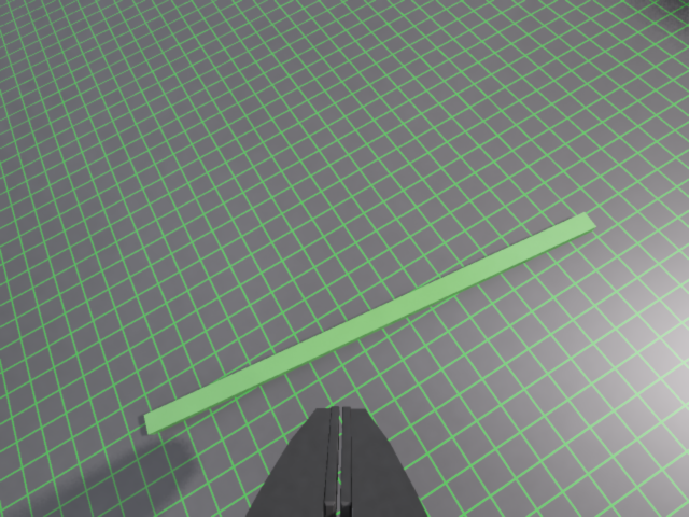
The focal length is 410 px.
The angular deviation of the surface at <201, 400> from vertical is 90°.
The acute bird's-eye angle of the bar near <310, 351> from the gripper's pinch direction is 25°.
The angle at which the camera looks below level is 66°.
